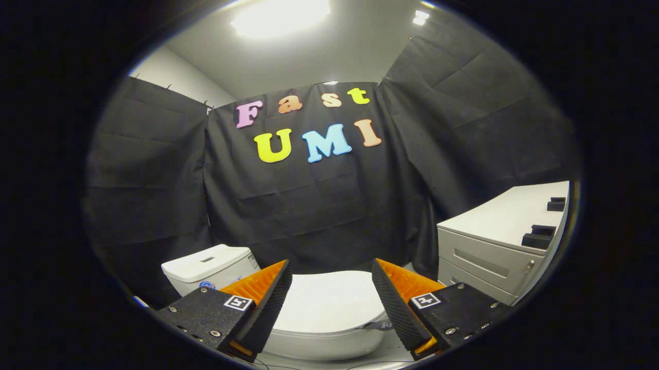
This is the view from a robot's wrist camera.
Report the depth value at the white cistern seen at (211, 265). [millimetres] 357 mm
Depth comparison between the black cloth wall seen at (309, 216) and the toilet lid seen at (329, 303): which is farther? The black cloth wall
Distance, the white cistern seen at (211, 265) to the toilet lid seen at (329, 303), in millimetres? 369 mm
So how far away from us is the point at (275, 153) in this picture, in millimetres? 1227 mm
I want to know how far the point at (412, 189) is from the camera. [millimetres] 1167 mm
